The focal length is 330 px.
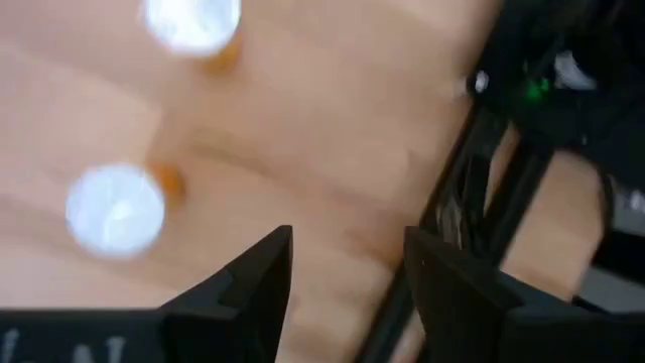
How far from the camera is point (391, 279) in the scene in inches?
10.50

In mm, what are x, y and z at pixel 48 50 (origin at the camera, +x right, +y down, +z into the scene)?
(-172, -82, 201)

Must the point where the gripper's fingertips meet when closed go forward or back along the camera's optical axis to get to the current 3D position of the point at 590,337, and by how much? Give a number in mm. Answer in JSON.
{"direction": "back", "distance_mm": 71}

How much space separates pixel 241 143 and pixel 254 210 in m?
0.05

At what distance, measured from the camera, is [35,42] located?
0.20 m

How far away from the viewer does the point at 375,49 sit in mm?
239

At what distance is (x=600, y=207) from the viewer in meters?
0.28

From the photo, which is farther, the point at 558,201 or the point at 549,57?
the point at 558,201

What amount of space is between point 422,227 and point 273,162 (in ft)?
0.42

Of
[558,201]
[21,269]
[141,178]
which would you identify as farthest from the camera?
[558,201]

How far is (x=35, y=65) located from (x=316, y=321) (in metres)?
0.26

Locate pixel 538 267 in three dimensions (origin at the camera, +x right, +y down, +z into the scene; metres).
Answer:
(0.186, 0.074, 0.281)

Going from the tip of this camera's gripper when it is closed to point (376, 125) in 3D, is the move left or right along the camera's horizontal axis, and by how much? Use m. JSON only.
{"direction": "right", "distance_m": 0.028}

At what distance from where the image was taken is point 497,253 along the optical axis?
25.1 cm

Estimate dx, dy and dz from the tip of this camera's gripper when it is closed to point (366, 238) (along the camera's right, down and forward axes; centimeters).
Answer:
(2.2, 2.6, 15.0)

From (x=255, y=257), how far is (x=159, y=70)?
0.616ft

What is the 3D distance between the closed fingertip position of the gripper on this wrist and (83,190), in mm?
136

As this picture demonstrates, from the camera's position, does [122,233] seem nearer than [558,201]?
Yes

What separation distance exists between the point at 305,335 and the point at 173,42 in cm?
22.6

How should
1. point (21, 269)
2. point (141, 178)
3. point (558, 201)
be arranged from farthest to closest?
point (558, 201), point (21, 269), point (141, 178)

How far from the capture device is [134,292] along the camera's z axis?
23.2 centimetres

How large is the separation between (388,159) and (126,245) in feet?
0.59

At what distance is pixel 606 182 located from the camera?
277mm

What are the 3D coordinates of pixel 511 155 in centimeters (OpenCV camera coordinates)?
(14.8, -2.1, 25.7)

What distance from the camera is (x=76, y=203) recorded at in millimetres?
154

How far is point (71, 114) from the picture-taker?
0.21m
